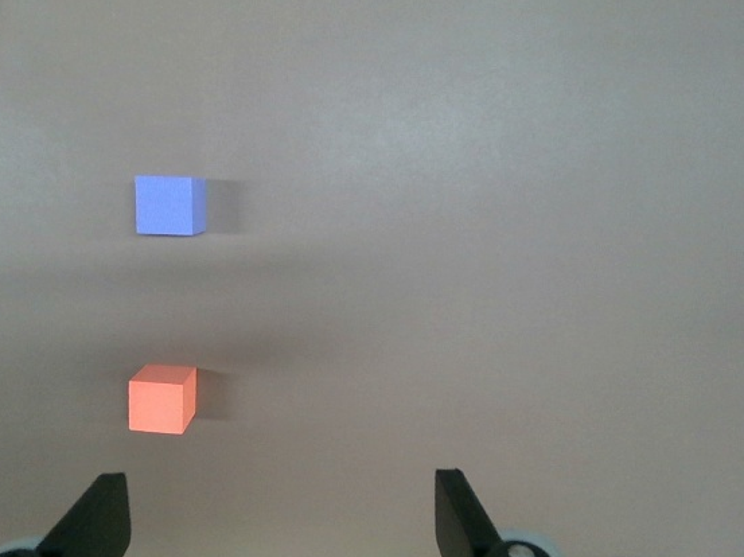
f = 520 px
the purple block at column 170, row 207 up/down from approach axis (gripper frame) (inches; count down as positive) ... -4
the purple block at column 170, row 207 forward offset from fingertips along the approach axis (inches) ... 15
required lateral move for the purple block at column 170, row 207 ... left
